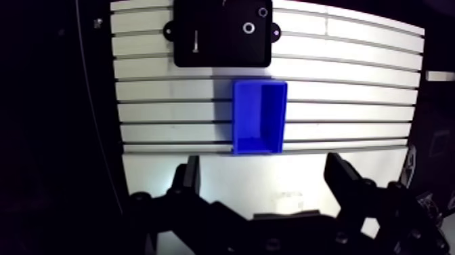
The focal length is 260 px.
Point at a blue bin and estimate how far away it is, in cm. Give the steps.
Location: (258, 116)
Opposite edges: (231, 116), (285, 117)
Apparent size = √((285 - 231)² + (117 - 116)²) = 54 px
True size ≈ 10.9 cm
Distance = focal length × true size / apparent size = 260 × 10.9 / 54 = 52.5 cm
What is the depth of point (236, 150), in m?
0.541
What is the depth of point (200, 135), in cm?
59.0
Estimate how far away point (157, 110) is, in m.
0.562
